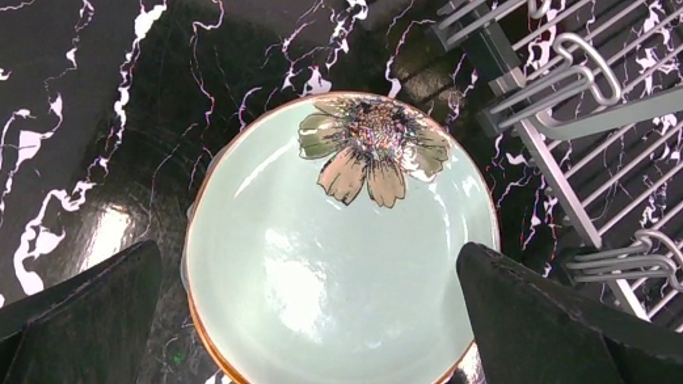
<question>Before I do anything, I need to know how wide the flower at 372,142 is.
A) 4.2 inches
B) 2.5 inches
C) 1.5 inches</question>
<answer>B) 2.5 inches</answer>
